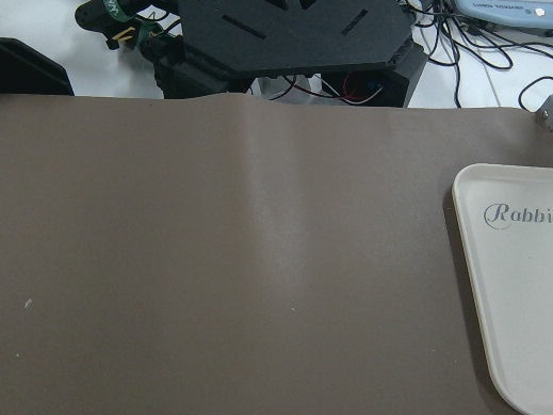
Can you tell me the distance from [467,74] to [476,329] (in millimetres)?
448

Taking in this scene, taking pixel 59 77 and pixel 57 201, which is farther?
pixel 59 77

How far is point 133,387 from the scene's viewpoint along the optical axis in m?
0.34

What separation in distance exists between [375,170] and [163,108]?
205mm

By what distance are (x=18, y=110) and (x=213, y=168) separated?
0.604 feet

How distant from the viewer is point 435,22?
2.466ft

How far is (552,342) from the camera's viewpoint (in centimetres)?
37.6

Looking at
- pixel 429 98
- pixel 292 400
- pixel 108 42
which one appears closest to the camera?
pixel 292 400

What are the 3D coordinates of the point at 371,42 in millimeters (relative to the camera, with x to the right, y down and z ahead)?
(100, -173, 517)

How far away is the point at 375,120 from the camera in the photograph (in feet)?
1.59

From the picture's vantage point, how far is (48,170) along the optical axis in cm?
42.3

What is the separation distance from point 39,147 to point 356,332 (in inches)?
12.08

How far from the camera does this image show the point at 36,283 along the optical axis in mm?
371

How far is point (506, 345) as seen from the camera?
37.2cm

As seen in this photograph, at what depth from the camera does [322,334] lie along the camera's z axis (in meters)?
0.37

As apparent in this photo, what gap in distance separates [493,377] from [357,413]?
0.10m

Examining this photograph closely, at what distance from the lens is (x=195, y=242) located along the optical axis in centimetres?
39.8

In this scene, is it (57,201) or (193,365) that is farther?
(57,201)

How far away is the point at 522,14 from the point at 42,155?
696 mm

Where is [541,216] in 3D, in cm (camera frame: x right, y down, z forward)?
(24.0, 0.8, 43.8)

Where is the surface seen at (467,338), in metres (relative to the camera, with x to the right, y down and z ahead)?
(0.146, 0.100, 0.372)

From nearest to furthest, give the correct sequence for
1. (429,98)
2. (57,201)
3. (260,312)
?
1. (260,312)
2. (57,201)
3. (429,98)

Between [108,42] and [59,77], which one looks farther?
[108,42]
